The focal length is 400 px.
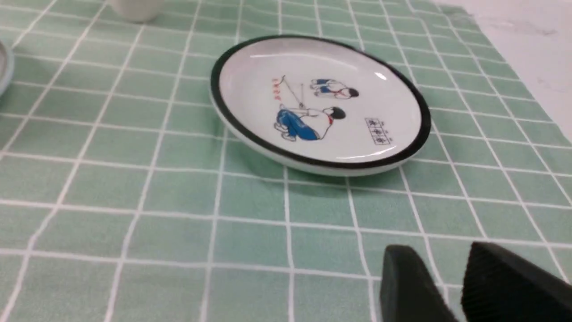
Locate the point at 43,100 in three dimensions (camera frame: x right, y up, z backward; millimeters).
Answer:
(-194, 52, -315)

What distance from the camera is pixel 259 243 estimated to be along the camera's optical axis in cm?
25.6

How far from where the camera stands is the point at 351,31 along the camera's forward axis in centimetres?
49.6

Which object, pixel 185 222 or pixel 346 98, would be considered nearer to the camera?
pixel 185 222

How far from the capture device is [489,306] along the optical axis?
0.09 metres

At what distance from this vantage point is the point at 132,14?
40.8 centimetres

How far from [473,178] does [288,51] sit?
211 millimetres

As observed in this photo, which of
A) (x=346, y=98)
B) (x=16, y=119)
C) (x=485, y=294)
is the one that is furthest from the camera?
(x=346, y=98)

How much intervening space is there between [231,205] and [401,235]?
0.12 m

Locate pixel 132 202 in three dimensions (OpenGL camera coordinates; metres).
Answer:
(-0.104, -0.022, -0.262)

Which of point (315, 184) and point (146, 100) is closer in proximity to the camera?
point (315, 184)

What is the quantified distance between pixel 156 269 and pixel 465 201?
23.2 centimetres

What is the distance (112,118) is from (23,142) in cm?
6.2

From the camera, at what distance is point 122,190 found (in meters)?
0.27

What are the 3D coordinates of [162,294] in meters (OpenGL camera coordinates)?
(-0.072, -0.069, -0.222)

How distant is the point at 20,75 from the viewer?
0.33 metres

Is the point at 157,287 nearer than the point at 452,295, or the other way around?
the point at 157,287

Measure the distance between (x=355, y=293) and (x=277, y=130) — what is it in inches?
5.73

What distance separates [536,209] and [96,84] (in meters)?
0.37

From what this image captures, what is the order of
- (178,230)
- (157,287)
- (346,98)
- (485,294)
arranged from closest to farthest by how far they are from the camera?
(485,294), (157,287), (178,230), (346,98)

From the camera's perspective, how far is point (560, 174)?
36.5cm

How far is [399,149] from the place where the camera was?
325 mm

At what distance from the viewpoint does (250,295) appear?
0.23m
